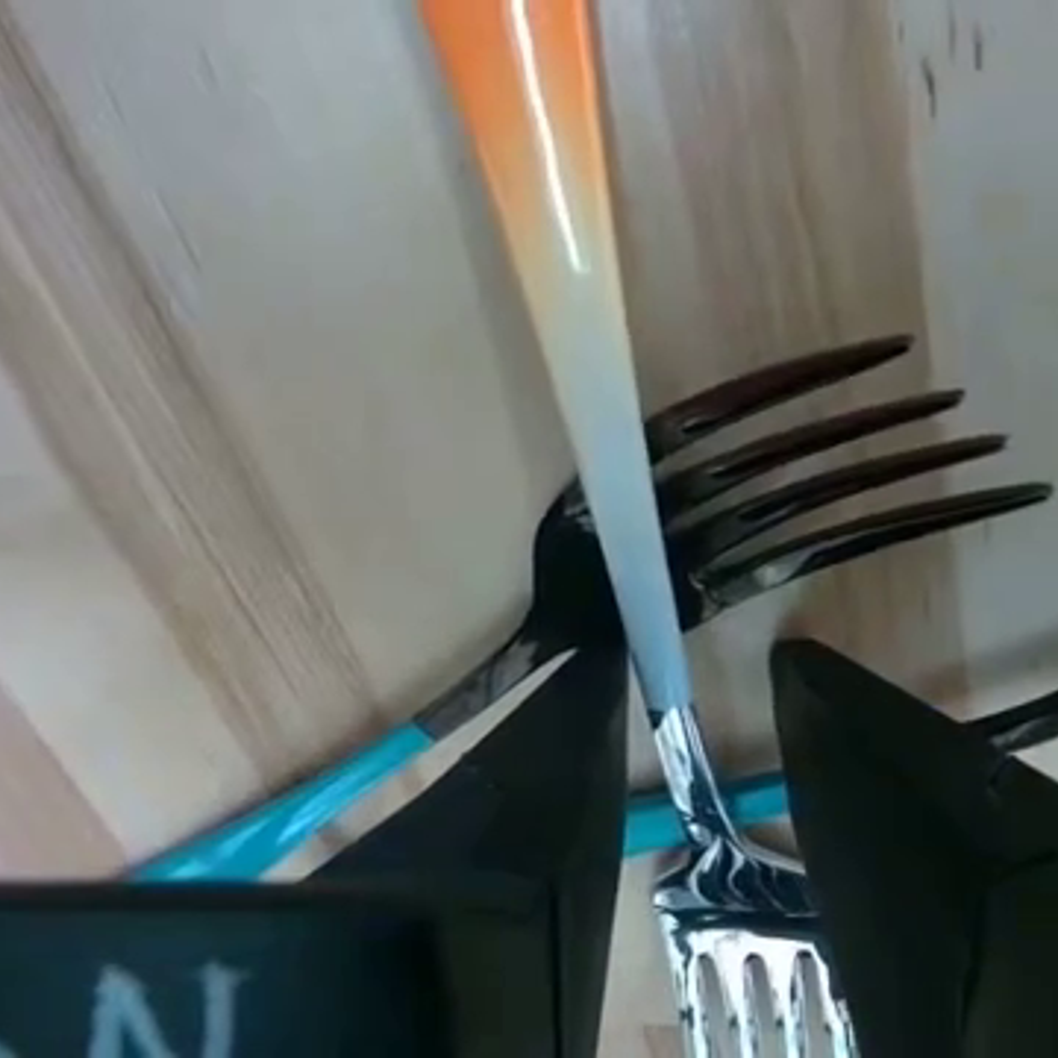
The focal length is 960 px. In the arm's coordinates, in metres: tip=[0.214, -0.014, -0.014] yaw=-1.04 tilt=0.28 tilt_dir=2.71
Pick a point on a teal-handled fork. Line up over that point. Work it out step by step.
Teal-handled fork: pixel (574, 577)
Where the gripper would land: (730, 689)
Error right in the image ≈ -0.017 m
Error up in the image ≈ 0.016 m
Image right, in the arm's axes = (cos(yaw), sin(yaw)) = (cos(-1.04), sin(-1.04)) = (0.506, -0.862)
Image up, in the arm's axes = (-sin(yaw), cos(yaw)) = (0.862, 0.506)
Move = error right · image right + error up · image up = -0.017 · (0.506, -0.862) + 0.016 · (0.862, 0.506) = (0.005, 0.023) m
Goal = tip + move = (0.214, -0.014) + (0.005, 0.023) = (0.219, 0.009) m
Length of the move = √(0.005² + 0.023²) = 0.024 m
Lined up before the move (within 0.02 m)? 0.024 ≥ 0.02, so no
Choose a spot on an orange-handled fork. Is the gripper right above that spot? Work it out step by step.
Orange-handled fork: pixel (553, 177)
Where the gripper would land: (730, 689)
Error right in the image ≈ -0.017 m
Error up in the image ≈ 0.056 m
Image right, in the arm's axes = (cos(yaw), sin(yaw)) = (cos(-1.04), sin(-1.04)) = (0.506, -0.862)
Image up, in the arm's axes = (-sin(yaw), cos(yaw)) = (0.862, 0.506)
Move = error right · image right + error up · image up = -0.017 · (0.506, -0.862) + 0.056 · (0.862, 0.506) = (0.040, 0.043) m
Goal = tip + move = (0.214, -0.014) + (0.040, 0.043) = (0.254, 0.029) m
Length of the move = √(0.040² + 0.043²) = 0.059 m
Lined up (within 0.02 m)? 0.059 ≥ 0.02, so no
